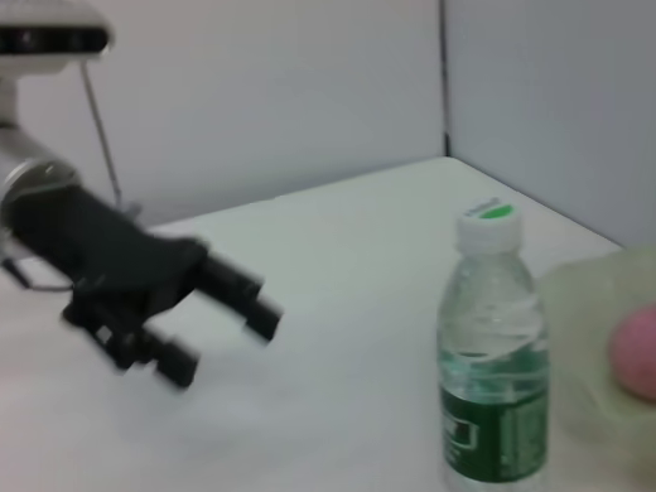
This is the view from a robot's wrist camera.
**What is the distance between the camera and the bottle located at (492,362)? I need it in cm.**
37.8 cm

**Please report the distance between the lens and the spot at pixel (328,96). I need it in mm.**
901 mm

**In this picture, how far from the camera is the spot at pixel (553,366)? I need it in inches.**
20.5 in

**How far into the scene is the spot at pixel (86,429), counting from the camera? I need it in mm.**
553 mm

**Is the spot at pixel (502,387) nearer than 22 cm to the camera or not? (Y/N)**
N

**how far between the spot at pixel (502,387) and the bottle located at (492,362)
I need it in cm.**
1.5 cm

